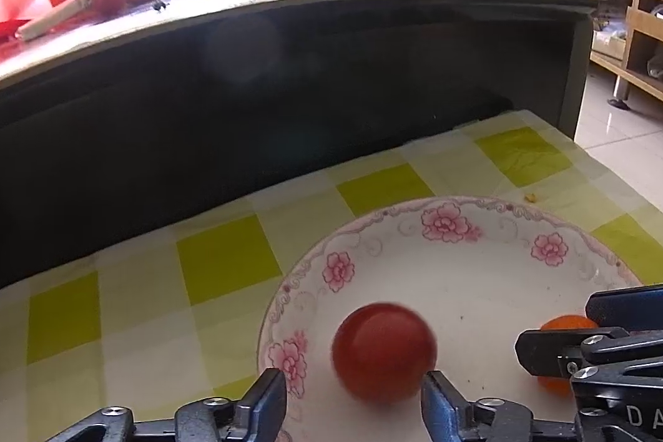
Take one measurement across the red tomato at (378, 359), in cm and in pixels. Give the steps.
True size: about 4.1 cm
Edges: (353, 397), (411, 310)
Size in the image = sqrt((411 - 353)^2 + (397 - 310)^2) = 105 px
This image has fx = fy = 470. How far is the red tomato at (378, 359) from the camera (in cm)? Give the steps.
Depth = focal length * true size / size in the image = 470 * 4.1 / 105 = 18.4 cm
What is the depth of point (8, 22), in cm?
36.7
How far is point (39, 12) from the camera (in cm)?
37.0
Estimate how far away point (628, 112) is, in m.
1.14
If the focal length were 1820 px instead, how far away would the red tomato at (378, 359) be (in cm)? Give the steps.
Depth = focal length * true size / size in the image = 1820 * 4.1 / 105 = 71.1 cm
